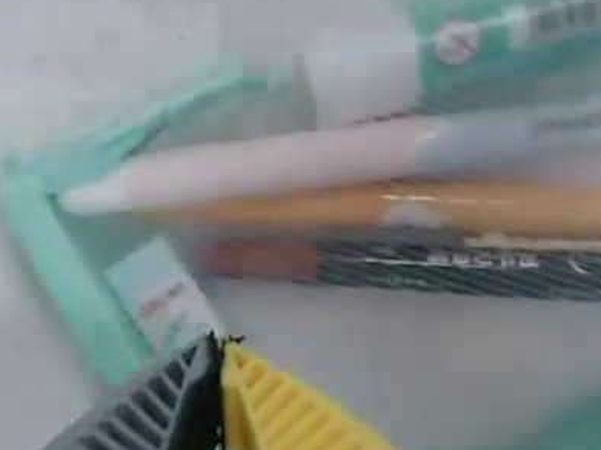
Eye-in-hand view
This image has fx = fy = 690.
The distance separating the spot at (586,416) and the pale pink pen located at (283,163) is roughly 0.100 m.
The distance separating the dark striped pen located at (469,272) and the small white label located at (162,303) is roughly 0.074 m.
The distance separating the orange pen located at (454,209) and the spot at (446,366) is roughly 0.041 m.
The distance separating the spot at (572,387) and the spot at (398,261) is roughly 0.056 m.
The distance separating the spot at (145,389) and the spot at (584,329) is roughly 0.116 m.
